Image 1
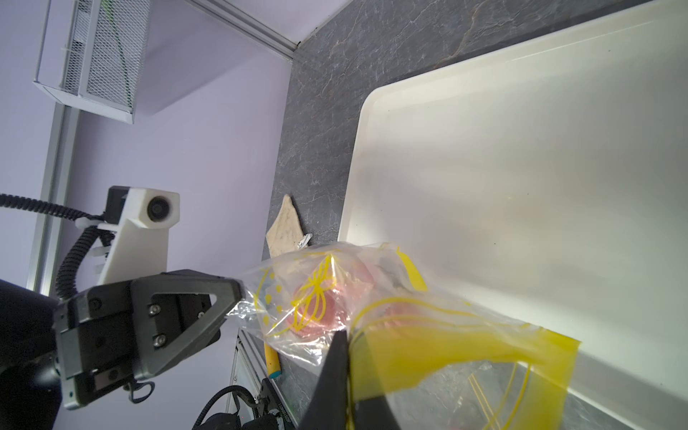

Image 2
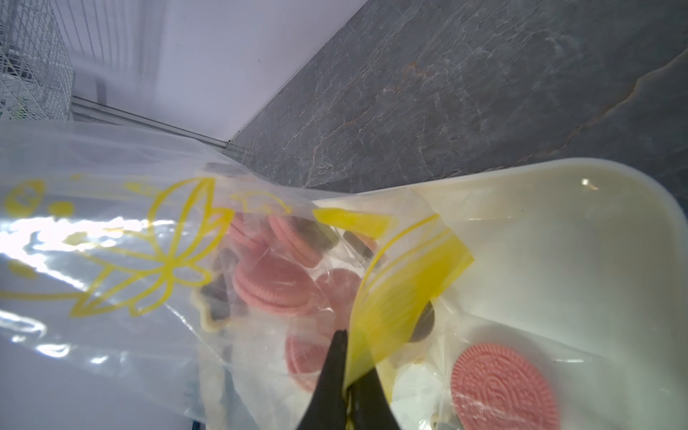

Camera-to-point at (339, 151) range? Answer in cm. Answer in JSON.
{"estimate_cm": 26.1}
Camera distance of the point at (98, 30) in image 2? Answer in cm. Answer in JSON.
{"estimate_cm": 36.0}
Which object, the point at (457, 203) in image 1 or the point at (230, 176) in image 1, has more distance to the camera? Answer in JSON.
{"estimate": "point at (230, 176) in image 1"}
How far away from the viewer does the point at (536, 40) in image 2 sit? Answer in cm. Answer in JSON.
{"estimate_cm": 13.4}
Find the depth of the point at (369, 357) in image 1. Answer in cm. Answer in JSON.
{"estimate_cm": 7.4}
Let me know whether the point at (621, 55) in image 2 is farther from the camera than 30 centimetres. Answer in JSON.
{"estimate": false}
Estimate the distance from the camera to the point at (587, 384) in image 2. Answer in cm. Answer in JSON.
{"estimate_cm": 9.8}
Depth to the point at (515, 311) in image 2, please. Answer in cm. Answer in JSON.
{"estimate_cm": 11.9}
